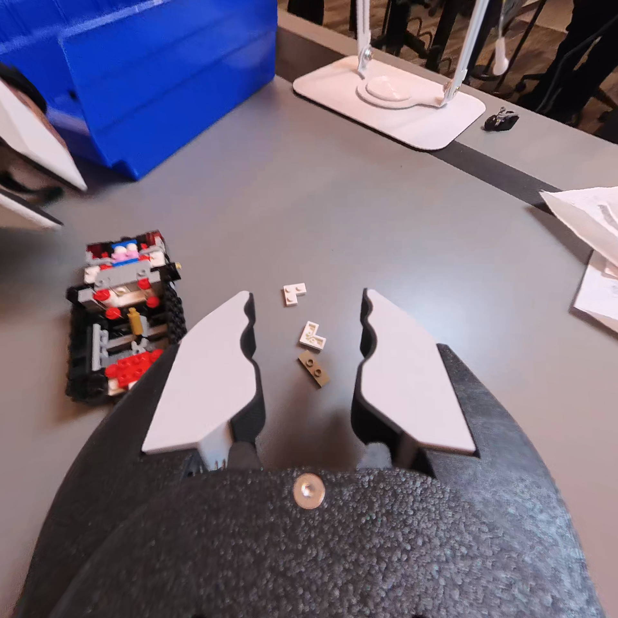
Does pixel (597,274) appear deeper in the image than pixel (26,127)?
Yes
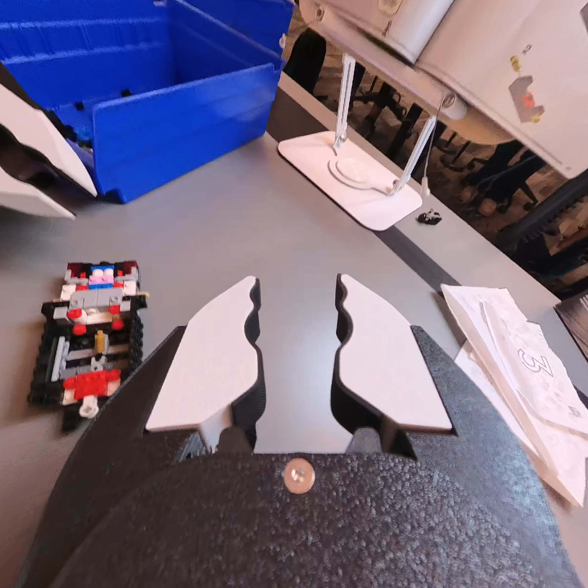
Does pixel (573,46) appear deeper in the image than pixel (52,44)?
No
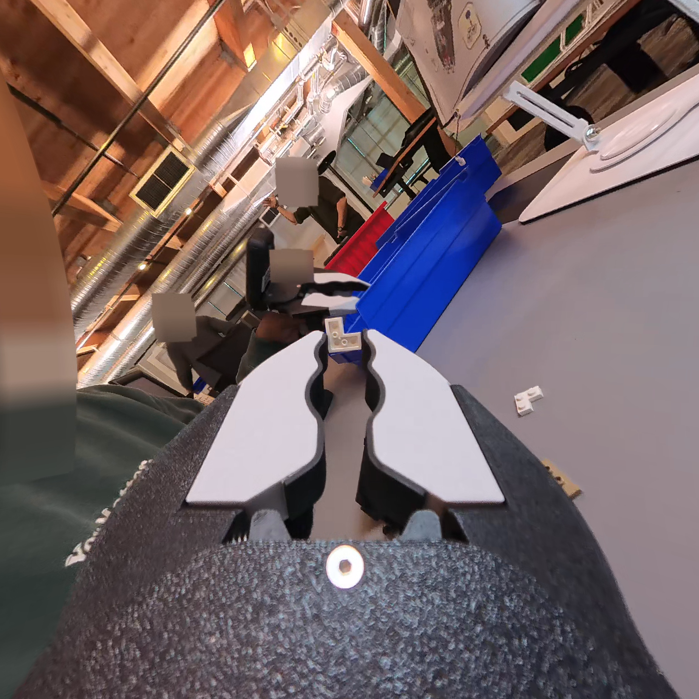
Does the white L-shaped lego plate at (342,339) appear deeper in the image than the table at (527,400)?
No
